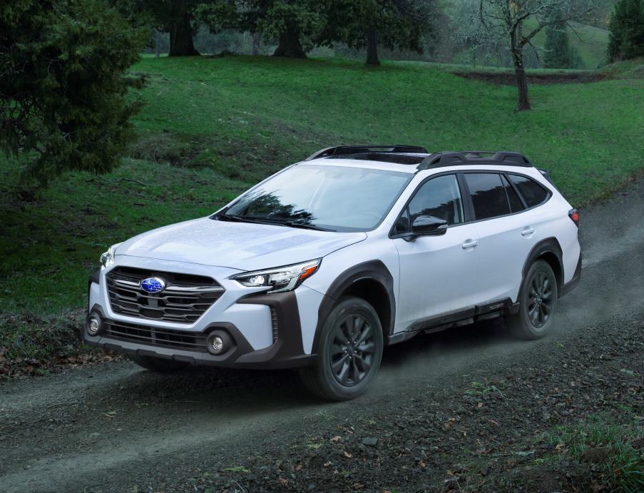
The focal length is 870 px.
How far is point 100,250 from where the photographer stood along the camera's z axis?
1398 cm

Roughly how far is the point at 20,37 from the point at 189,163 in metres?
10.2

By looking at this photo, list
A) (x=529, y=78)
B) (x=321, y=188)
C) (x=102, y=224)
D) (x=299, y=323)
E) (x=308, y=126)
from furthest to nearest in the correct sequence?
(x=529, y=78)
(x=308, y=126)
(x=102, y=224)
(x=321, y=188)
(x=299, y=323)

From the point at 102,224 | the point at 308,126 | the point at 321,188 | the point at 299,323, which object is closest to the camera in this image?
the point at 299,323

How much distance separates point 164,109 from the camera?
27865 mm

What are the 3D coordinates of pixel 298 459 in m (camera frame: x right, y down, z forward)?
(-0.15, 1.39, 5.74)

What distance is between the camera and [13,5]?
11.5 meters

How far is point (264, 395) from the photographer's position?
715cm

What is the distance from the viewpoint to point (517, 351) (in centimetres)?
872

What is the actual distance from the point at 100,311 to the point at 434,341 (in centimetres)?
371

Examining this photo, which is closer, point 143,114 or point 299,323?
point 299,323

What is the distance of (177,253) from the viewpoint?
6683mm

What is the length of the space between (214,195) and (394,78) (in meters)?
27.1

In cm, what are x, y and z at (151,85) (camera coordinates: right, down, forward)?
(-612, -577, 3146)

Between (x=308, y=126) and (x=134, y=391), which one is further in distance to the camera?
(x=308, y=126)

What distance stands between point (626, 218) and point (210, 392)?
14.0 m

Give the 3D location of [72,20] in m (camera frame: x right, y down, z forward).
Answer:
(-3.28, -2.97, 11.53)

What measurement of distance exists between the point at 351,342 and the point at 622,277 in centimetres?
717

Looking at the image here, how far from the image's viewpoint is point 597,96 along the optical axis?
4101 cm

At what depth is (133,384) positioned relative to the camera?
7.54m

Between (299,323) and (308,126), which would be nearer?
(299,323)

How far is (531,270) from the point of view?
9023 mm

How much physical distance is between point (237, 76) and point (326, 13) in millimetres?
6024
